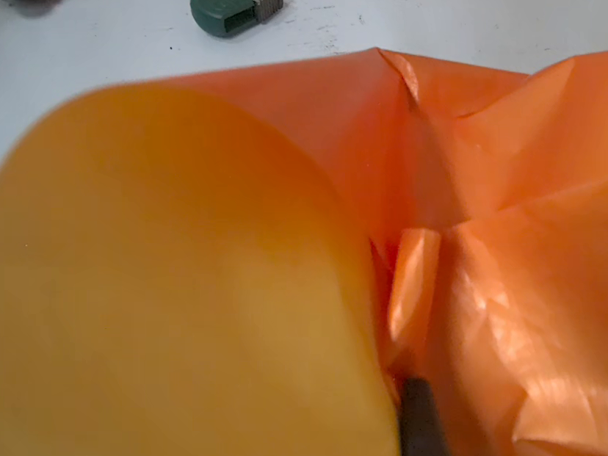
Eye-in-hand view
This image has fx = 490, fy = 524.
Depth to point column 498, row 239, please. around 10.0 cm
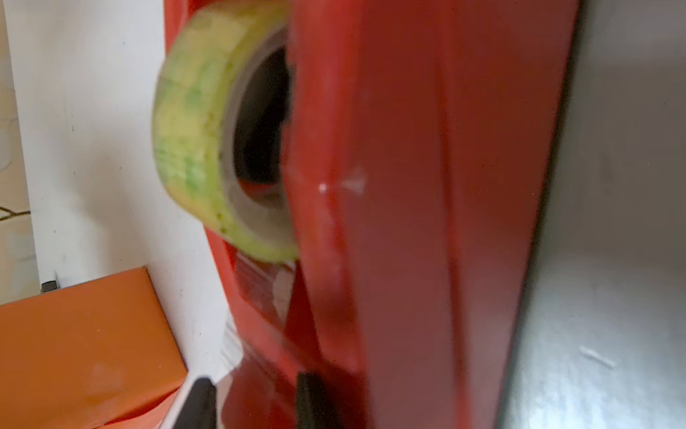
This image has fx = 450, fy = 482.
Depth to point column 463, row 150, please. around 8.0 cm
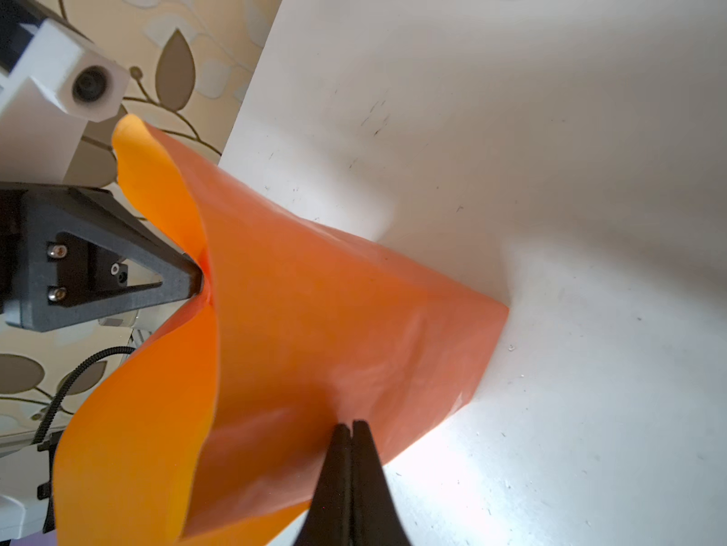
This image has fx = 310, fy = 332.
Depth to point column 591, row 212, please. around 20.5 cm
